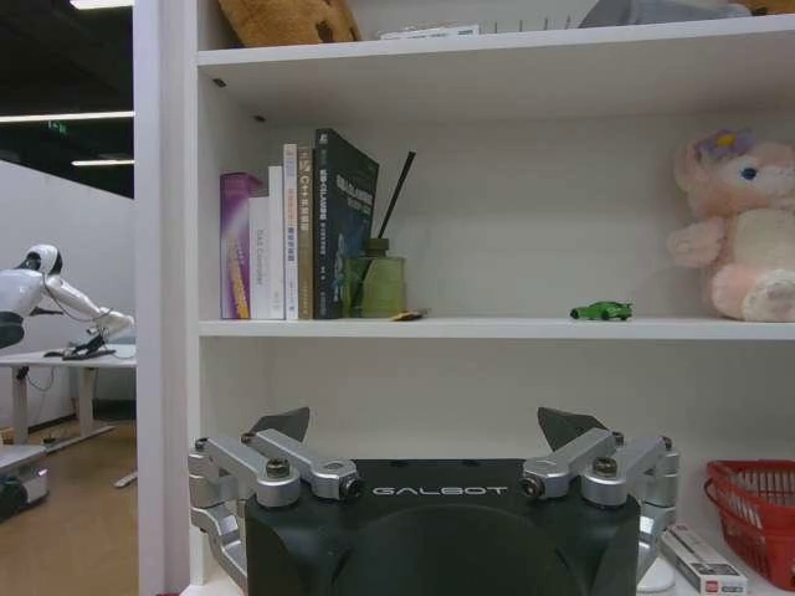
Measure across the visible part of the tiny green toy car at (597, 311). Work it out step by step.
Real size ~ 7.4 cm
Edges: (572, 311), (631, 311)
Size in the image = 631 - 572 = 59 px
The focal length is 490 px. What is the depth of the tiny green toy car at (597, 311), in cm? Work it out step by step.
Depth = focal length * real size / size in the image = 490 * 7.4 / 59 = 61.5 cm
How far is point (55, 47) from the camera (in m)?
4.579
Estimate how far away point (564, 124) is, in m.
0.796
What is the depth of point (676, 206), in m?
0.778
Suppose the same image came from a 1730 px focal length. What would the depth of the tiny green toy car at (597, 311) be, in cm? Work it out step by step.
Depth = focal length * real size / size in the image = 1730 * 7.4 / 59 = 217.0 cm
